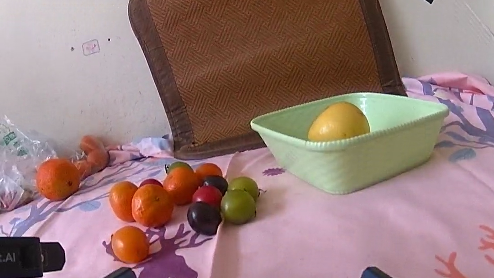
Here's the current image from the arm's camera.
Q: Does the left half of the photo contain more or less of the big orange near (152, 208) than the right half?
A: More.
Q: Suppose the image is cut in two down the middle and only the left piece is saved. Is the part of the green basket near (405, 126) in the saved piece?
A: No.
